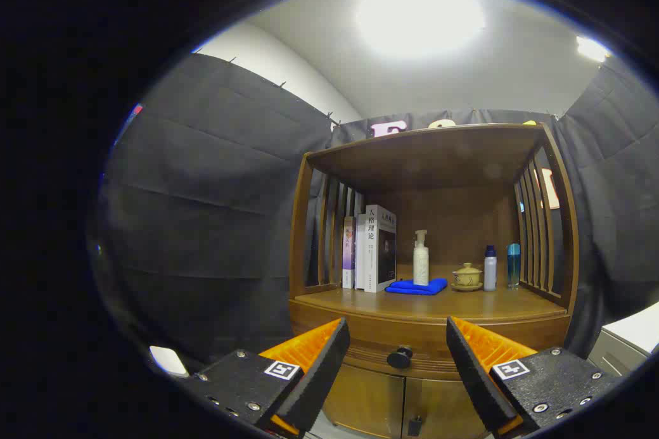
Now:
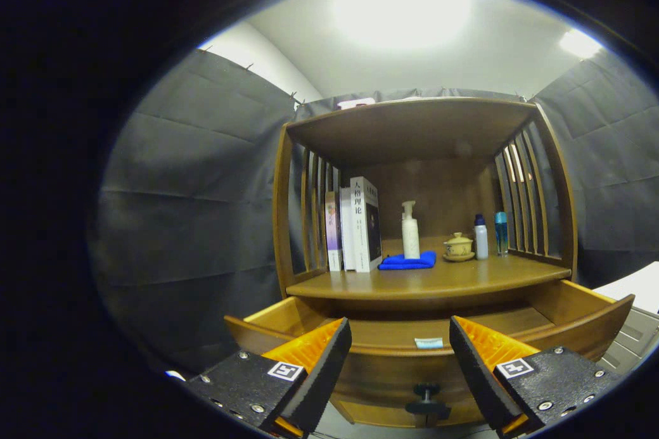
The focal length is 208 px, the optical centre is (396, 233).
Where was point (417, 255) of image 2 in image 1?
[425, 282]
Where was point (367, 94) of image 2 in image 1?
[399, 116]
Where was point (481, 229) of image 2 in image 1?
[491, 260]
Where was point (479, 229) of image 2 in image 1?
[488, 261]
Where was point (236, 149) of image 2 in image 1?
[272, 166]
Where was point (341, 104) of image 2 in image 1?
[374, 127]
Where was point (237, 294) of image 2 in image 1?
[259, 297]
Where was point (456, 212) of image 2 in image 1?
[471, 241]
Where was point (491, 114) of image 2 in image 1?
[497, 142]
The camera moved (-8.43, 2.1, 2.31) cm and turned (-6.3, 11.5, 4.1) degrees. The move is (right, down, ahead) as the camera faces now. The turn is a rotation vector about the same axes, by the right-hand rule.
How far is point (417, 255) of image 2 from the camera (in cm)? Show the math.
Match in image 1: (425, 282)
Lens distortion: too large to triangulate
Depth ≈ 56.3 cm
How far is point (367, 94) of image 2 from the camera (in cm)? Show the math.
Match in image 1: (399, 116)
Lens distortion: too large to triangulate
Depth ≈ 106.0 cm
